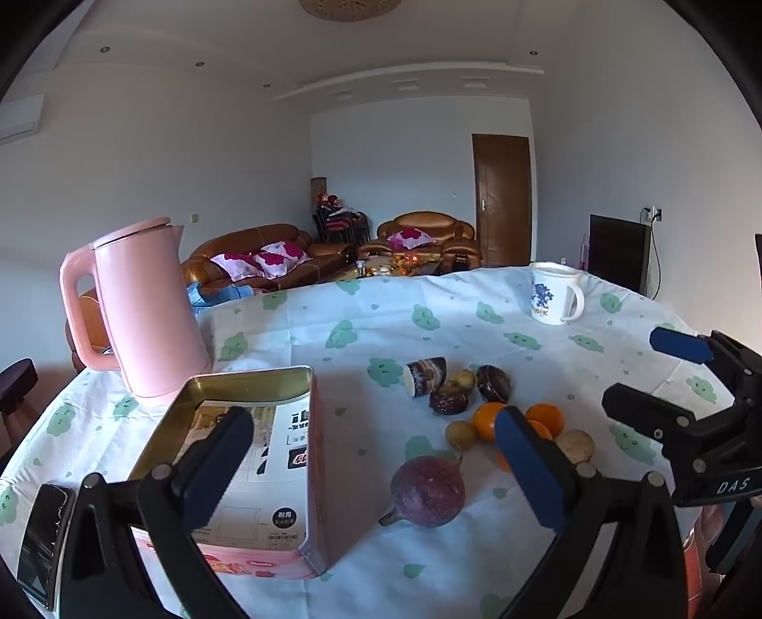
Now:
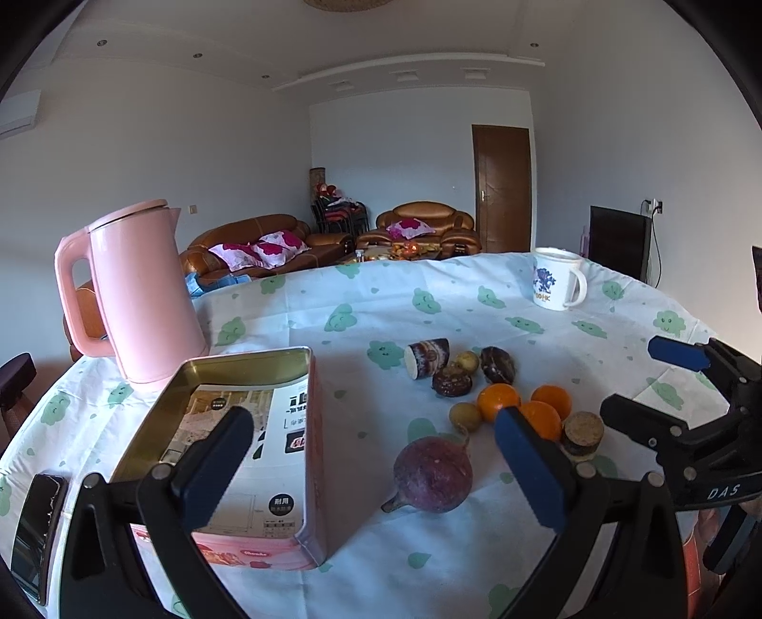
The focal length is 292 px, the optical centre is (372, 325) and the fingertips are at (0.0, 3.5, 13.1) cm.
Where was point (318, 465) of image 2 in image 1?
[319, 481]
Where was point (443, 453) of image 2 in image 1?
[437, 471]
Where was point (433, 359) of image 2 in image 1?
[430, 378]
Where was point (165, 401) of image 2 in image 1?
[171, 417]
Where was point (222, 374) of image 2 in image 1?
[226, 391]
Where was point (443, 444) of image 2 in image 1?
[437, 463]
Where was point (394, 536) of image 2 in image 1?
[392, 548]
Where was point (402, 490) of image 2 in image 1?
[398, 506]
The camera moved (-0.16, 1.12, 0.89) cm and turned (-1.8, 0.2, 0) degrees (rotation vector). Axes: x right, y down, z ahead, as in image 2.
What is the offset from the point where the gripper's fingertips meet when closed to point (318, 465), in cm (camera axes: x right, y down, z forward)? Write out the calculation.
In image 1: (319, 481)
Lens distortion: too large to triangulate
Depth by eye ≈ 18.3 cm
Right of the camera ≈ -3.8 cm
Down from the camera ≈ 9.7 cm
Offset = (right, down, depth) - fingertips = (-3.8, 9.7, 18.3) - (0.0, 3.5, 13.1) = (-3.8, 6.2, 5.2) cm
Would the fingertips close on that exact spot? no
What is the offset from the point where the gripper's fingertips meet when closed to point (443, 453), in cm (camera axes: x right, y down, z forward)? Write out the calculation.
In image 1: (437, 471)
Lens distortion: too large to triangulate
Depth by eye ≈ 15.4 cm
Right of the camera ≈ 4.1 cm
Down from the camera ≈ 7.4 cm
Offset = (right, down, depth) - fingertips = (4.1, 7.4, 15.4) - (0.0, 3.5, 13.1) = (4.1, 3.9, 2.3) cm
Would the fingertips close on that exact spot? no
